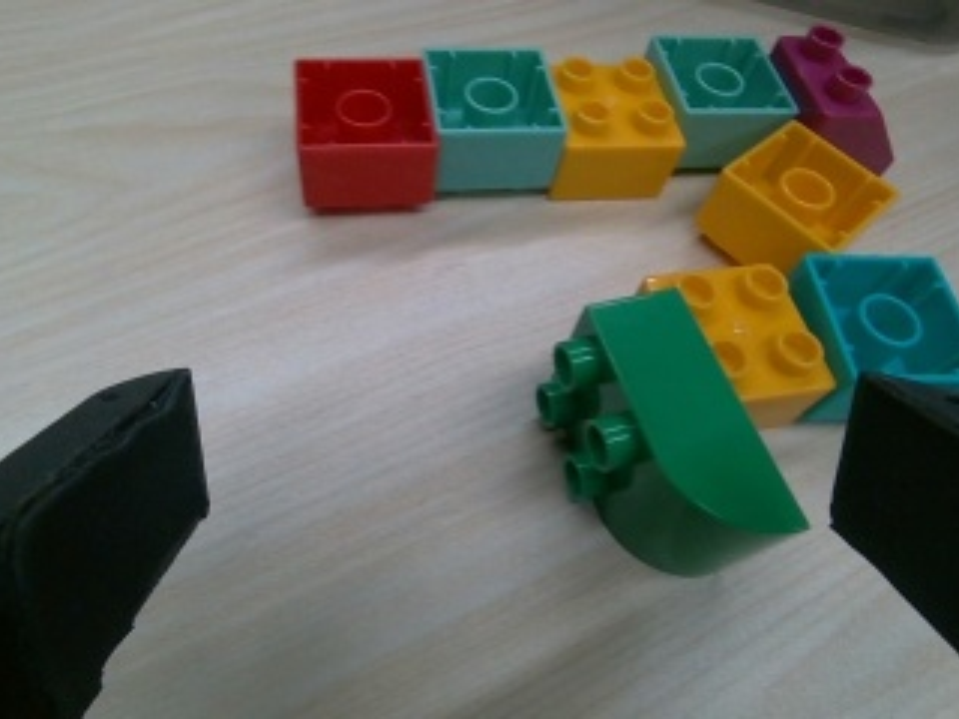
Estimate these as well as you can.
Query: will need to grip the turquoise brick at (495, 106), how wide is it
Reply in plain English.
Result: Best guess: 30mm.
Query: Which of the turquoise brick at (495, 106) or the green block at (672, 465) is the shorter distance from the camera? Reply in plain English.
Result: Pretty sure it's the green block.
